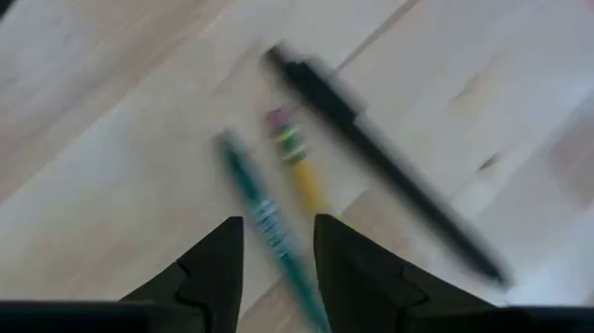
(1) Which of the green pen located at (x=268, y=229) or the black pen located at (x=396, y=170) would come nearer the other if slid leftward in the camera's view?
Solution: The black pen.
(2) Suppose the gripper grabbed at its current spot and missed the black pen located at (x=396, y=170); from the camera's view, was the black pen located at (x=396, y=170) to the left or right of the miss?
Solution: Right.
